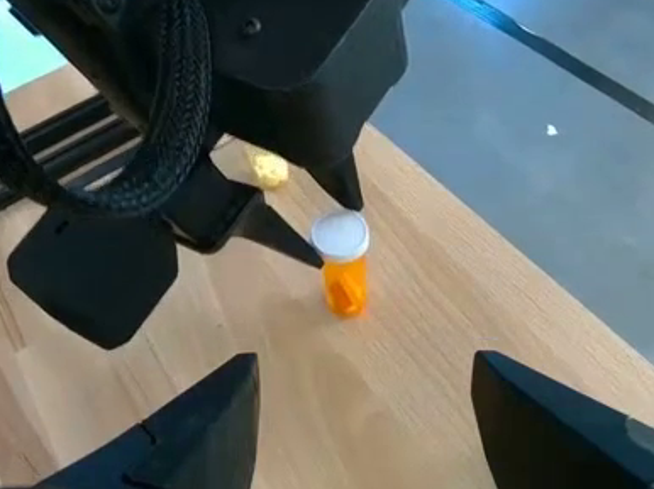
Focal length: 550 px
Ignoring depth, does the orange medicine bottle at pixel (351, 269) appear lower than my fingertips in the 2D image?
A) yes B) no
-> B
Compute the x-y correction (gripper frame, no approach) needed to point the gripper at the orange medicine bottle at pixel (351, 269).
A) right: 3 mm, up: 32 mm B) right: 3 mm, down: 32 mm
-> B
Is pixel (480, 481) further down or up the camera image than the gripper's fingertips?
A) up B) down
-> B
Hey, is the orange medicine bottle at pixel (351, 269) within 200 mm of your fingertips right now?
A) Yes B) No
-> A
